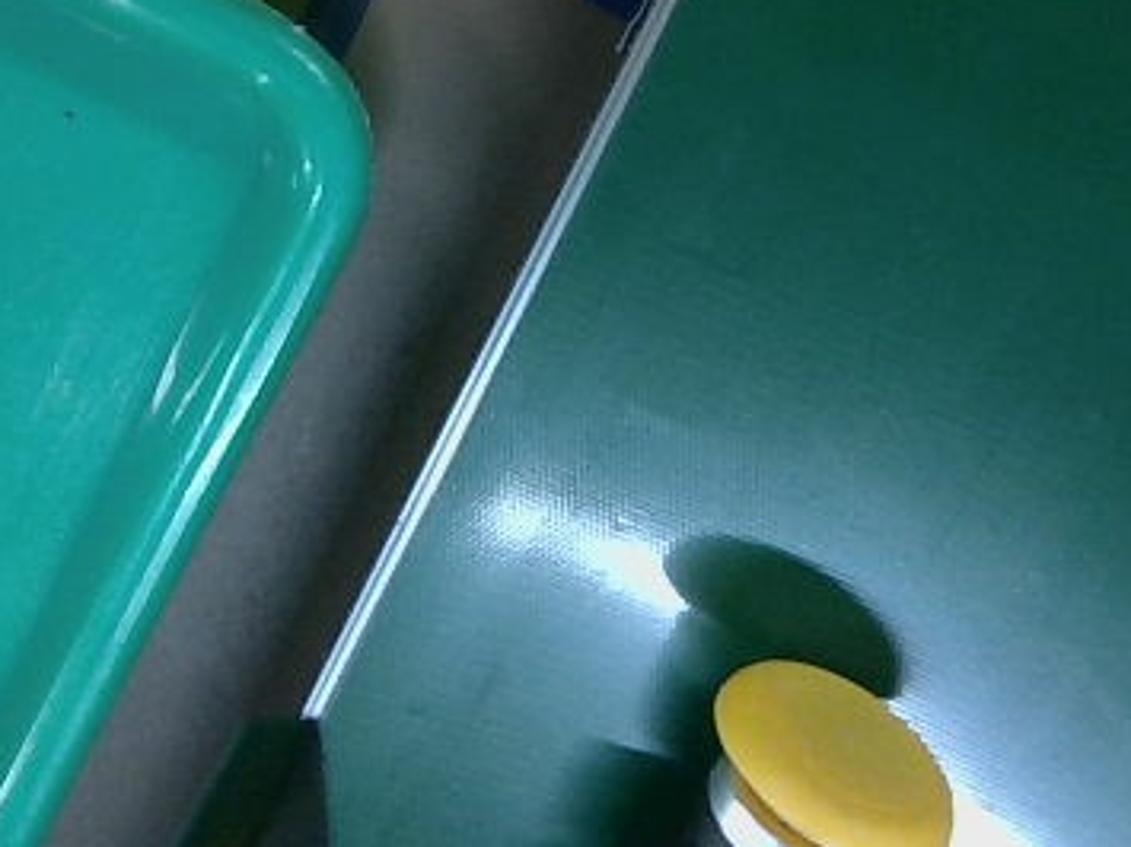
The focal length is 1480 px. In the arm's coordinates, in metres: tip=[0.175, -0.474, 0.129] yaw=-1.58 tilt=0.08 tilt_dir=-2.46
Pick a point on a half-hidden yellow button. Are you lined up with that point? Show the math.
Half-hidden yellow button: at (836, 768)
Spot straight below the gripper: (712, 518)
Gap right in the picture ≈ 0.016 m
Gap up in the picture ≈ -0.034 m
Picture right, in the arm's axes = (cos(yaw), sin(yaw)) = (cos(-1.58), sin(-1.58)) = (-0.009, -1.000)
Picture up, in the arm's axes = (-sin(yaw), cos(yaw)) = (1.000, -0.009)
Move = gap right × picture right + gap up × picture up = 0.016 × (-0.009, -1.000) + (-0.034) × (1.000, -0.009) = (-0.034, -0.016) m
New position = tip + move = (0.175, -0.474) + (-0.034, -0.016) = (0.141, -0.490) m
Distance to move = √((-0.034)² + (-0.016)²) = 0.038 m
Lined up (within 0.02 m)? 0.038 ≥ 0.02, so no
